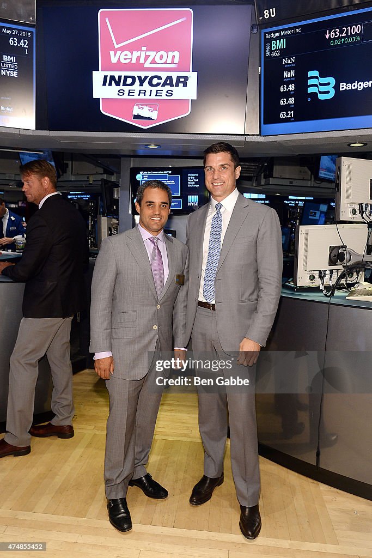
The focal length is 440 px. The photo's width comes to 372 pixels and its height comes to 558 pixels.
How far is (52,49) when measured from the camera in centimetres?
304

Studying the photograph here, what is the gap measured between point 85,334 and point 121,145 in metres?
2.09

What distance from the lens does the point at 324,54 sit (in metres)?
2.77

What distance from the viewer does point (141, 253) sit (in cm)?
212

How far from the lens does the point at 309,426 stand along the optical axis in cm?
264

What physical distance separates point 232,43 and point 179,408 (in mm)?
2798

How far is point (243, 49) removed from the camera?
9.66 feet

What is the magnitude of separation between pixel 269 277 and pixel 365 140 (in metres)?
1.43

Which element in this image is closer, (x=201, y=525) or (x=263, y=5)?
(x=201, y=525)

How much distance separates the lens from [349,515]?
233 cm

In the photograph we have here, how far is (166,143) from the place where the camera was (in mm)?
3203

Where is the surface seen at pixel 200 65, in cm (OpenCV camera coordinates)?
(10, -144, 296)

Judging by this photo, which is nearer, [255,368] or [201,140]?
[255,368]

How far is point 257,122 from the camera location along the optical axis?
9.96 feet

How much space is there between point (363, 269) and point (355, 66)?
1296 millimetres

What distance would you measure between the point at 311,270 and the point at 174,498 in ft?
5.34

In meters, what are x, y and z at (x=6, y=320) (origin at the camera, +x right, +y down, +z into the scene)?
(-1.24, 0.29, 3.04)

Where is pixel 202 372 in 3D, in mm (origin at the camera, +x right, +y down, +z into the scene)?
(85, 484, 2271)

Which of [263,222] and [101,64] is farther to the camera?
[101,64]

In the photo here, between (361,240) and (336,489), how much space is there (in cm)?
162

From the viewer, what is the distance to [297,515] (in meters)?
2.31

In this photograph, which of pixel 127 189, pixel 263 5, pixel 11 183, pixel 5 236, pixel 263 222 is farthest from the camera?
pixel 11 183

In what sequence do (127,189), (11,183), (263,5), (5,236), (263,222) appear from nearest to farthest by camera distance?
(263,222), (263,5), (127,189), (5,236), (11,183)
